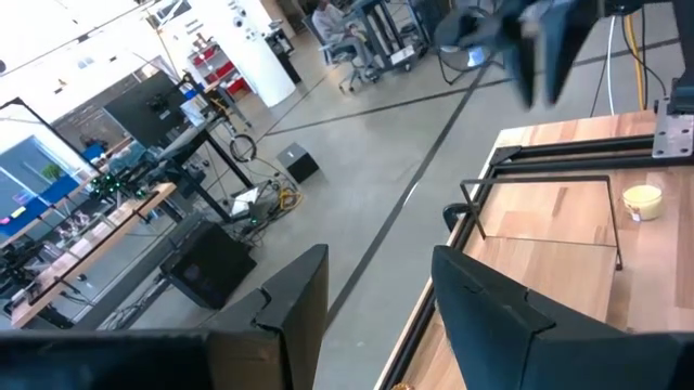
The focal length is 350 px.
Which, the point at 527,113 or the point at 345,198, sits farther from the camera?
the point at 345,198

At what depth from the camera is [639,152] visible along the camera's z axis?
653mm

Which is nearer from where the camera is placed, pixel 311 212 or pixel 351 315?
pixel 351 315

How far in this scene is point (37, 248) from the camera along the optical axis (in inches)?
102.42

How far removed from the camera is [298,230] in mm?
2853

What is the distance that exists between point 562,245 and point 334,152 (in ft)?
10.37

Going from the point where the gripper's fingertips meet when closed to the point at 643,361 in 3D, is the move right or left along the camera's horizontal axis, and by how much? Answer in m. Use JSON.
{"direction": "right", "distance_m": 0.023}

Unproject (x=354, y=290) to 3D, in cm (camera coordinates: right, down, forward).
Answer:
(2.4, 53.0, 201.4)

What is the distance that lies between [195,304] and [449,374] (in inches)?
106.53

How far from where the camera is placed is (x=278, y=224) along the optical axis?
10.198 feet

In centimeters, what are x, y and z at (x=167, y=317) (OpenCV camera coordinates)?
(-148.1, 97.1, 282.9)

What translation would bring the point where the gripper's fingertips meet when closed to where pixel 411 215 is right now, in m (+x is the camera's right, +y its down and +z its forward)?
(0.382, 0.086, 2.130)

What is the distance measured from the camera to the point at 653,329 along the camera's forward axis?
0.44m

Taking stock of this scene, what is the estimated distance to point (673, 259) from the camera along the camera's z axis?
491mm

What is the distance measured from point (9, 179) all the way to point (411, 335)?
161.87 inches

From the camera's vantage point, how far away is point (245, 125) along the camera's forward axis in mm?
5877

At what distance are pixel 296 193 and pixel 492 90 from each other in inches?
76.79

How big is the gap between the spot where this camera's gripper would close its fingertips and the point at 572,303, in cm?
48.3

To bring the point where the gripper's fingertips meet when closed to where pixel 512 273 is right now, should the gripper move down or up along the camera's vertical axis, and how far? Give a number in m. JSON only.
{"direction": "down", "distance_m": 0.100}

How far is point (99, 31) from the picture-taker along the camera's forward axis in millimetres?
4485

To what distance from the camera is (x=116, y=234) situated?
2407mm

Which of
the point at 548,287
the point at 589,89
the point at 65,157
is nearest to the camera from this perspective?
the point at 548,287

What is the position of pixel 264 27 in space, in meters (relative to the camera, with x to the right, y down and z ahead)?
(-1.358, -2.705, 5.516)

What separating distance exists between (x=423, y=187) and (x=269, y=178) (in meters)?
1.87

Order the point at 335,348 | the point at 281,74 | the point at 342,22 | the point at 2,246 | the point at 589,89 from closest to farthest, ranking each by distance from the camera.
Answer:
the point at 335,348 < the point at 589,89 < the point at 2,246 < the point at 342,22 < the point at 281,74

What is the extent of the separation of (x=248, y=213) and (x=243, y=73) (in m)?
3.26

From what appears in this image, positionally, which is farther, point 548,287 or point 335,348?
point 335,348
